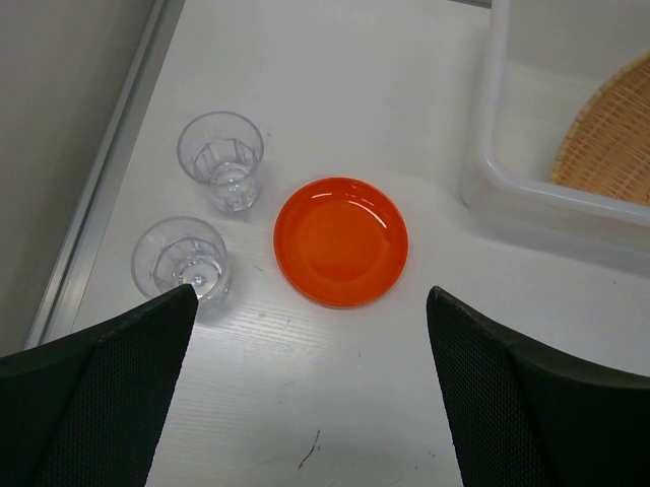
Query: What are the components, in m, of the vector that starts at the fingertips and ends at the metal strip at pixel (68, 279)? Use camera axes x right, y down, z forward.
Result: (-0.271, 0.018, 0.278)
